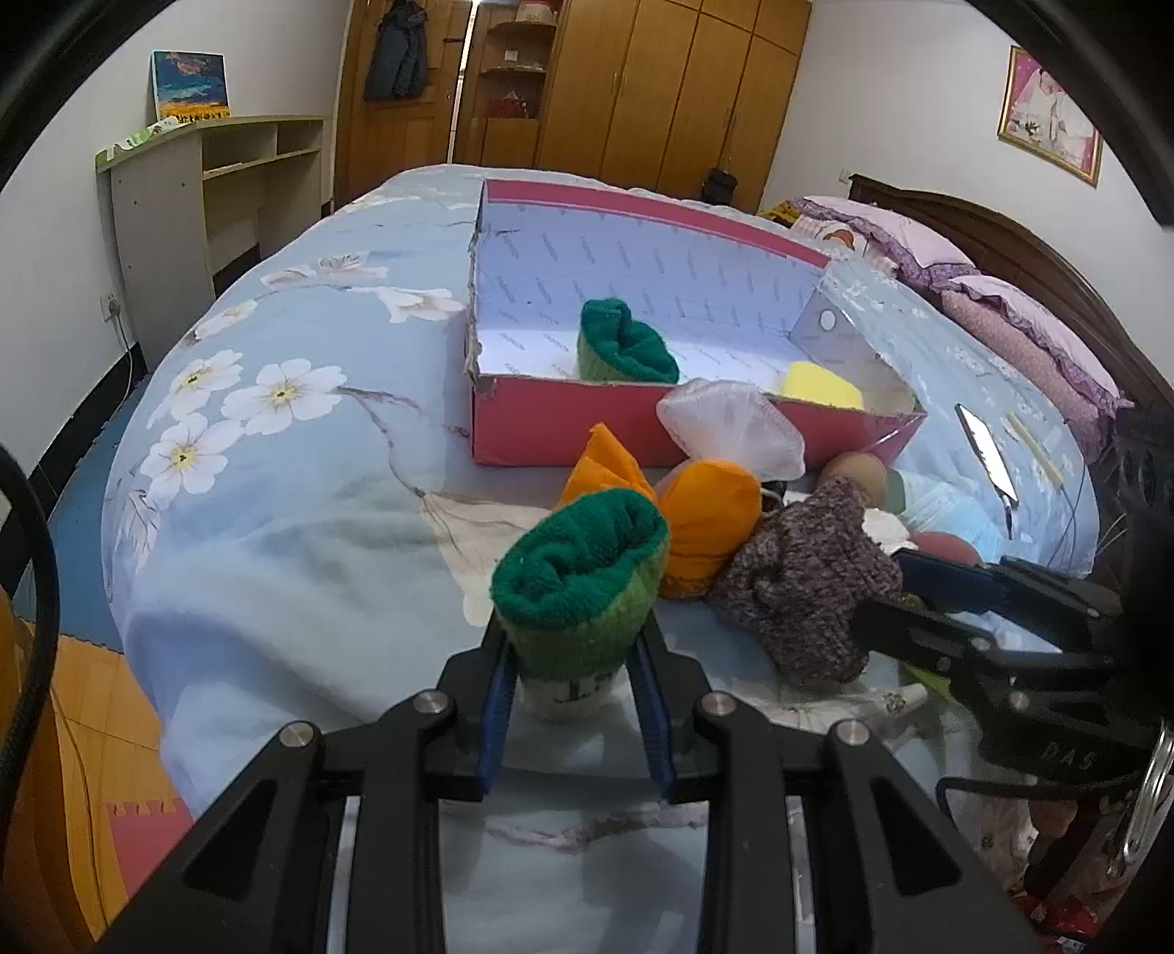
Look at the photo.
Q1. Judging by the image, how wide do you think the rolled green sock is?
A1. ~0.035m

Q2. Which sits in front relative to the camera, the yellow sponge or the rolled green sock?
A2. The rolled green sock

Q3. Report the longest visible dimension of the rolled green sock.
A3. ~0.053m

